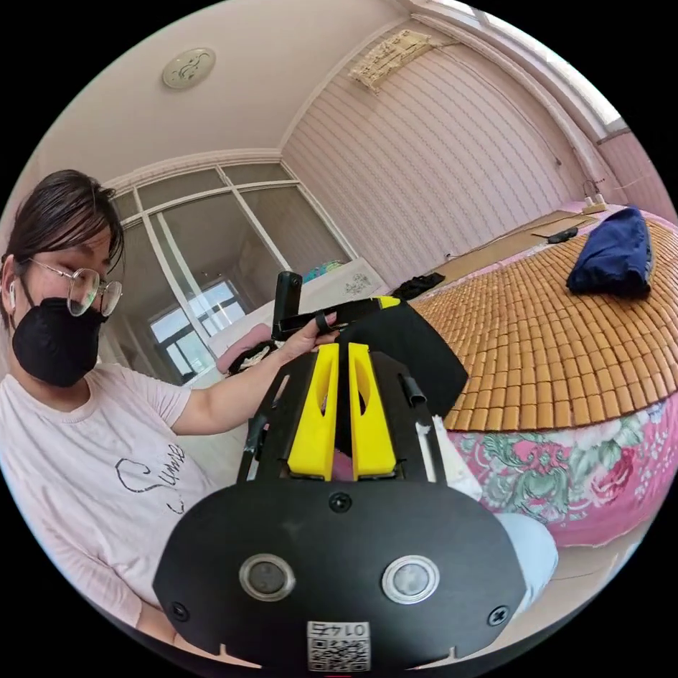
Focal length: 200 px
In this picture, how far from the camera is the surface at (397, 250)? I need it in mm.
1972 millimetres.
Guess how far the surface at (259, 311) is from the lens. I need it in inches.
56.4 inches.
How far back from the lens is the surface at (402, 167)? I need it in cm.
142.2 centimetres.
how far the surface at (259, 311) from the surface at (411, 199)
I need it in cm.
170.2 centimetres.
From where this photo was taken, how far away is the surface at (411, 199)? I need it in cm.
156.8 centimetres.
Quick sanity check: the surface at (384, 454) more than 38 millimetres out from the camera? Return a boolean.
True
